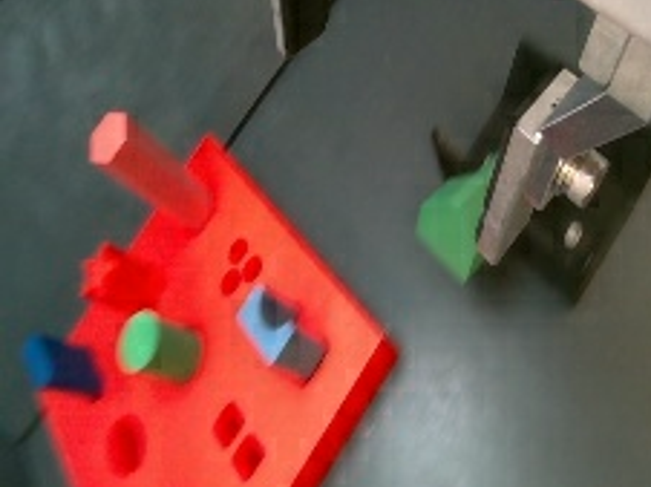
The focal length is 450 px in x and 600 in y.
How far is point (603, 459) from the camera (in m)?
0.293
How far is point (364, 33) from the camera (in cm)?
46.2
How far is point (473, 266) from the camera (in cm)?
26.4
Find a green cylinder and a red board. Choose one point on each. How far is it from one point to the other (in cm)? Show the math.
Green cylinder: pixel (148, 344), depth ≈ 31.4 cm
Red board: pixel (240, 450), depth ≈ 32.7 cm
Offset in the image plane ≈ 8.6 cm
Depth offset = 32.7 - 31.4 = 1.3 cm
Distance = √(offset in the image plane² + depth offset²) = √(8.6² + 1.3²) = 8.7 cm
